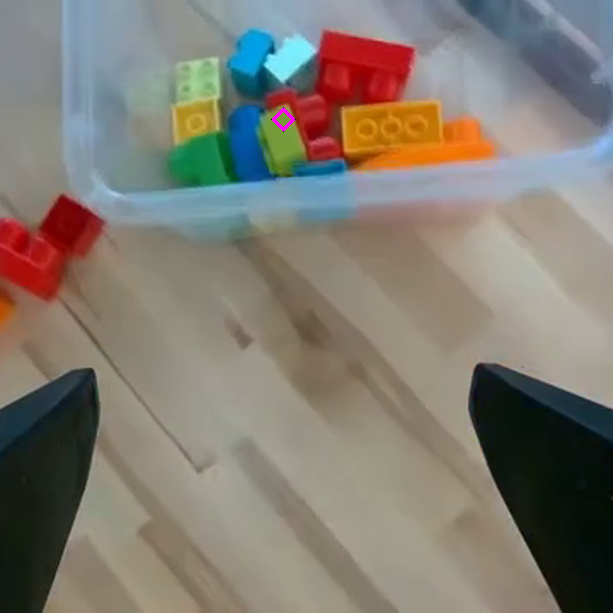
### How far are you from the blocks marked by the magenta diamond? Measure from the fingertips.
25.8 cm

